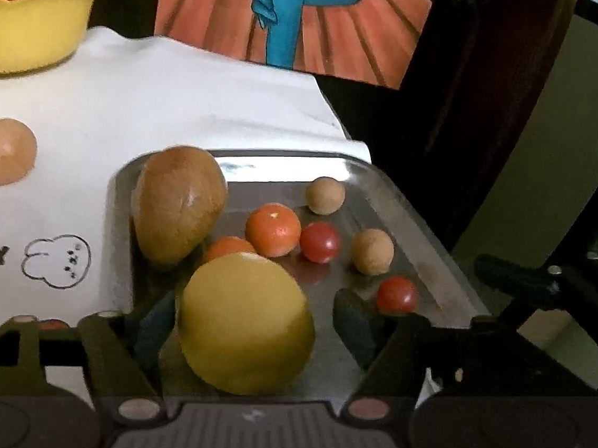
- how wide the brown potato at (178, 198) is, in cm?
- 4.8 centimeters
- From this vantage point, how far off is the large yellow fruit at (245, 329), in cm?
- 12.1 centimeters
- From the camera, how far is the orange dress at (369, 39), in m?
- 0.805 meters
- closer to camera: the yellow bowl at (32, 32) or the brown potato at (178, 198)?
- The brown potato
